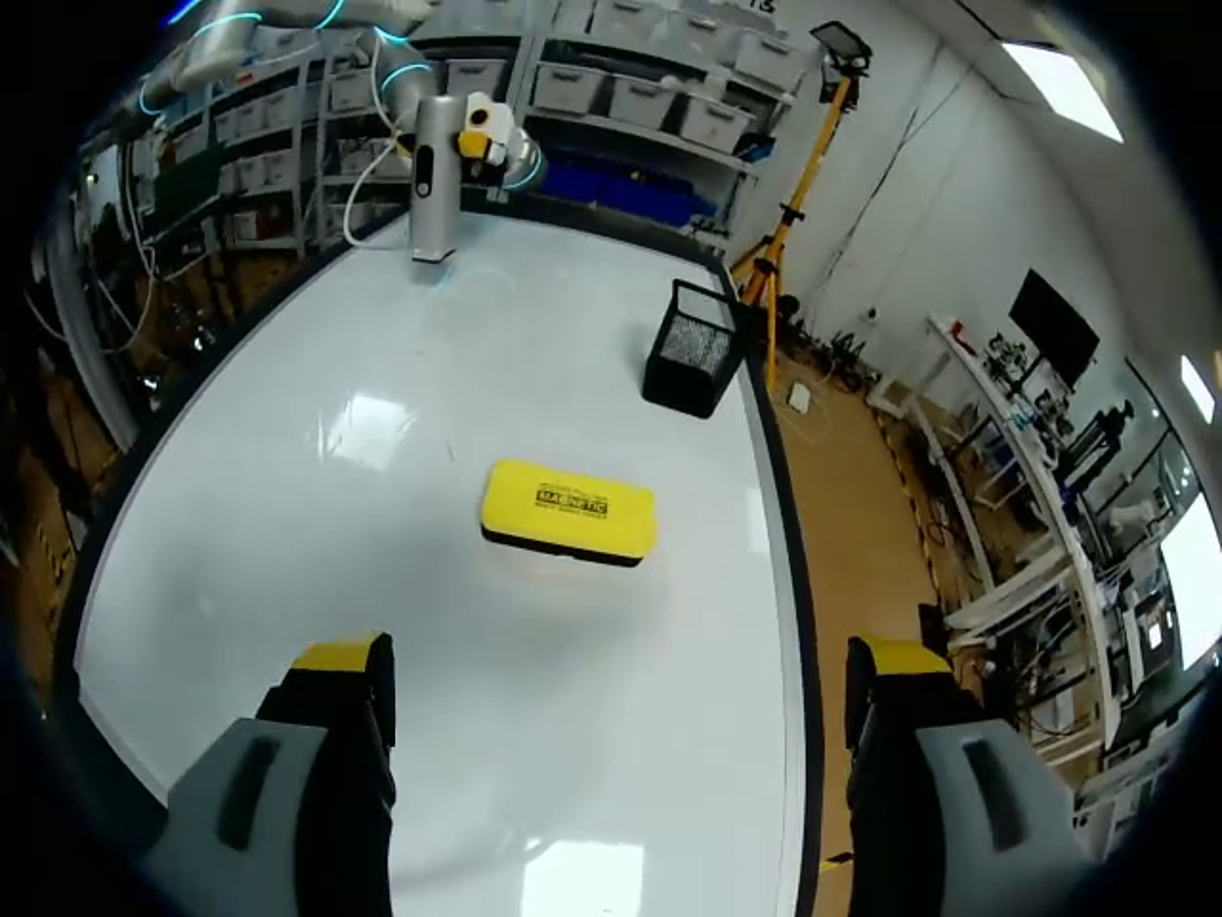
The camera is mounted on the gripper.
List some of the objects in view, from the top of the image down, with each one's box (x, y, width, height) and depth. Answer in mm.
- yellow tripod: [731, 73, 128, 321], 1627 mm
- blue storage bin: [540, 160, 63, 43], 1482 mm
- blue storage bin: [601, 176, 96, 51], 1524 mm
- black mesh pen holder: [642, 279, 103, 139], 327 mm
- yellow whiteboard eraser: [481, 460, 176, 105], 250 mm

